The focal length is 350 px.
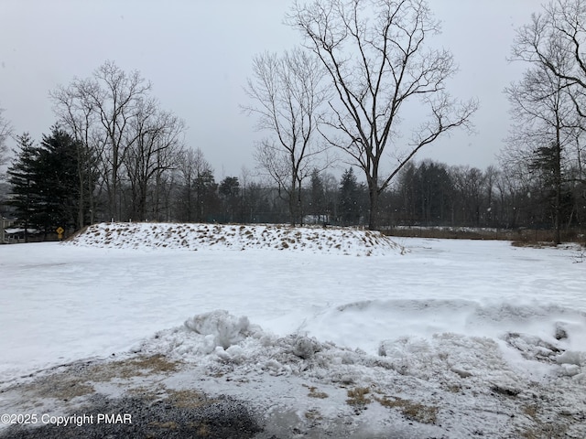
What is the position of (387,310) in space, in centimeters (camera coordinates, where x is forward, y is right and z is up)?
(543, 146, -140)

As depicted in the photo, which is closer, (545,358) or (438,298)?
(545,358)

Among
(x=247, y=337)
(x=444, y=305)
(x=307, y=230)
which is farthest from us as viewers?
(x=307, y=230)

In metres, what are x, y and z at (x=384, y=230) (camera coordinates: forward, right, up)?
(40.81, 10.53, -1.22)

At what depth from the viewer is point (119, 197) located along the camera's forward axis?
4447 centimetres

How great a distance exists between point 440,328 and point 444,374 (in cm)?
118

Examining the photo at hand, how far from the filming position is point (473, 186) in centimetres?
6469

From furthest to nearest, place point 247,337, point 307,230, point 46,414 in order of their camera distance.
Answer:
1. point 307,230
2. point 247,337
3. point 46,414

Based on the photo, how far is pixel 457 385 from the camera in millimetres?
3334

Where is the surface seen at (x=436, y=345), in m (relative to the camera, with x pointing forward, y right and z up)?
(4.13, 1.68, -1.47)

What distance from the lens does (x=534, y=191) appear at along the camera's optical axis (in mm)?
41469

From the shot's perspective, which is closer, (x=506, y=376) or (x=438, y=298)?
(x=506, y=376)

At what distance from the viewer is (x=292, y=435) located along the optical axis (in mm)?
2518

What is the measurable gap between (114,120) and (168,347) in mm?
30334

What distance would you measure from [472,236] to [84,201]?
129ft

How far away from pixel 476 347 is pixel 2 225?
43.1 m

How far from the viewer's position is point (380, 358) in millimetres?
3904

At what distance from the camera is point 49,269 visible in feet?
31.4

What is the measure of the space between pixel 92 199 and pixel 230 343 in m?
34.4

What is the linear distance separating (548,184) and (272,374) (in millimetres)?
29017

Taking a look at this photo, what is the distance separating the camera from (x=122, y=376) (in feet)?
11.4

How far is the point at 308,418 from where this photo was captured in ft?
9.04

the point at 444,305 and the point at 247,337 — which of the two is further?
the point at 444,305
